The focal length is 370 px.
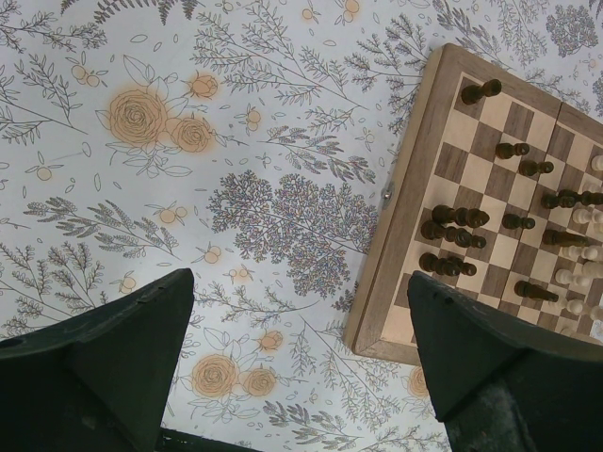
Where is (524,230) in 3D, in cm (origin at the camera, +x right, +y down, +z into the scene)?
(22.2, 0.1, 36.6)

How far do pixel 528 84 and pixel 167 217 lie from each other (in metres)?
0.35

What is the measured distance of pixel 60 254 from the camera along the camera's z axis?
0.27 meters

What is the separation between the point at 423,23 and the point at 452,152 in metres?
0.12

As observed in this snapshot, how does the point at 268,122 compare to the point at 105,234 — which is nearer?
the point at 105,234

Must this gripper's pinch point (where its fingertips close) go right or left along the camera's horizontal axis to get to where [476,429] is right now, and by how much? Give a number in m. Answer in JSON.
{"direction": "right", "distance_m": 0.045}

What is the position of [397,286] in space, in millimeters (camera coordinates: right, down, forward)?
(85, 52, 330)

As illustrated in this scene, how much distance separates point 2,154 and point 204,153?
0.14m

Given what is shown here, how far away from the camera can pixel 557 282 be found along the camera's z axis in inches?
15.30

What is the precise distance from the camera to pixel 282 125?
1.014 ft

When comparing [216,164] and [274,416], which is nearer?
[216,164]

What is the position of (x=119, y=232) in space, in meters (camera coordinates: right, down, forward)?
(-0.141, 0.002, 0.281)

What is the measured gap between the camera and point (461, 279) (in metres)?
0.35

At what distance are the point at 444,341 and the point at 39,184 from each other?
286 mm

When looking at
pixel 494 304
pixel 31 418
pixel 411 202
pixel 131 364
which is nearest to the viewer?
pixel 31 418

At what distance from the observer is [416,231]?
0.33 meters

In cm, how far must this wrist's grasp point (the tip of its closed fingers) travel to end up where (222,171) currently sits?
17.5

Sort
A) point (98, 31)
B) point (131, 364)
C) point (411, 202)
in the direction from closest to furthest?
point (131, 364)
point (98, 31)
point (411, 202)

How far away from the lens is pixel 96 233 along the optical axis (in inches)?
10.89

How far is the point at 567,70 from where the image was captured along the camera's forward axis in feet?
1.29

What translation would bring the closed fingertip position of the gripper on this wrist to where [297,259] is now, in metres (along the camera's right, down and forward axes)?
(-0.003, 0.007, 0.176)

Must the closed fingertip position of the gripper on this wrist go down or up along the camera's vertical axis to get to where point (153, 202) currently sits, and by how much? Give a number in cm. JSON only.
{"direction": "up", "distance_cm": 4.0}

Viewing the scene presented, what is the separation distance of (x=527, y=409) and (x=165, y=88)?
294 millimetres

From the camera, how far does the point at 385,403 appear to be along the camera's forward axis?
14.59 inches

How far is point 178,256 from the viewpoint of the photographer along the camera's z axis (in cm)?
29.6

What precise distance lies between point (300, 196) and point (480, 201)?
172 millimetres
